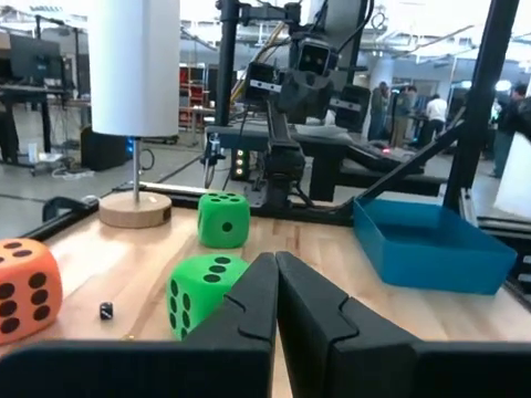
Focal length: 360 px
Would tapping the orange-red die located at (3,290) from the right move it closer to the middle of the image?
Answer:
No.
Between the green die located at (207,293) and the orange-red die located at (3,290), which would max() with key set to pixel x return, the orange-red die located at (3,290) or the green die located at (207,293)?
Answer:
The green die.
